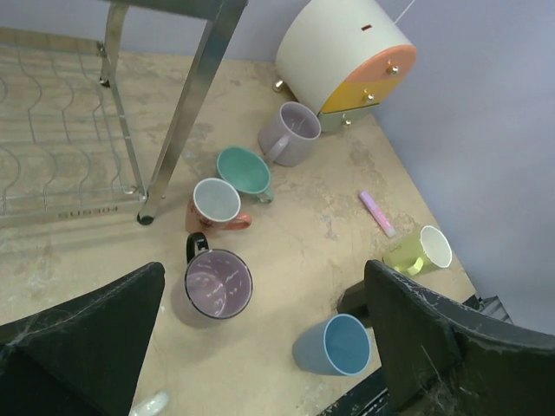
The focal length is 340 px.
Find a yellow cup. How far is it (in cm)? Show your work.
Pixel: (425, 251)
Opposite edges: (408, 236), (426, 272)
Span in the image = √((426 − 408)² + (272 − 236)²) = 40 px
Physical span ≈ 7.3 cm
Distance from the camera = focal length × physical span ÷ span in the image = 340 × 7.3 ÷ 40 = 62.0 cm
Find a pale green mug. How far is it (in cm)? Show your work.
Pixel: (241, 168)
Opposite edges: (221, 152), (271, 191)
Span in the image = √((271 − 221)² + (191 − 152)²) = 63 px
Physical span ≈ 10.6 cm
Distance from the camera = focal length × physical span ÷ span in the image = 340 × 10.6 ÷ 63 = 57.2 cm
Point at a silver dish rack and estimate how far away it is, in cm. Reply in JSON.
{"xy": [70, 166], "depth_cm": 48.2}
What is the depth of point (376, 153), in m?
0.871
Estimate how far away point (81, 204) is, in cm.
46.6
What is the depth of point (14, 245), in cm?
40.7
